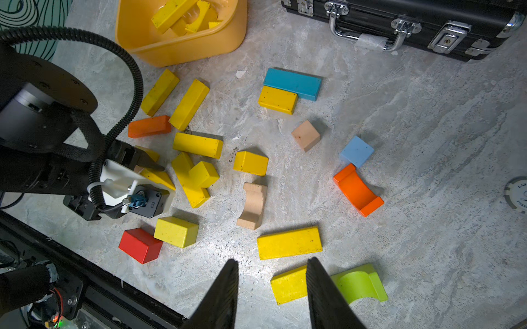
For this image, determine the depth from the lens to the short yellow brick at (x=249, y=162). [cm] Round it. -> I'd say 29 centimetres.
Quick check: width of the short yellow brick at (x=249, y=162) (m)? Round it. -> 0.03 metres wide.
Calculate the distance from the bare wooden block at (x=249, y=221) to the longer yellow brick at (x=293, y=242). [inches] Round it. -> The distance is about 3 inches.
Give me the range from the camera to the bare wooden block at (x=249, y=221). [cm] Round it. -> Approximately 27 centimetres.
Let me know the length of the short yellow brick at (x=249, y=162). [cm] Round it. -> Maybe 5 centimetres.
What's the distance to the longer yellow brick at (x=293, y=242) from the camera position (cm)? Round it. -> I'd say 26 centimetres.
